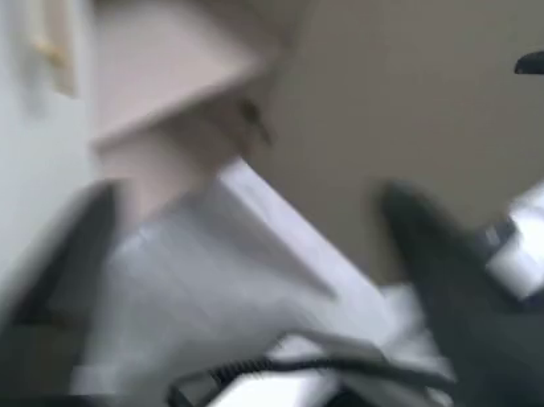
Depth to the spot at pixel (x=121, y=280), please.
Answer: 83.7 centimetres.
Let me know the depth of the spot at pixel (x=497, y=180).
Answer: 64.0 centimetres.
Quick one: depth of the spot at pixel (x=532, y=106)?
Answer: 55.9 centimetres.
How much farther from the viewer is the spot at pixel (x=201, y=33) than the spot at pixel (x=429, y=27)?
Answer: 11.7 centimetres.
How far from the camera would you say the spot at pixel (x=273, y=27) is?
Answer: 73.1 centimetres.
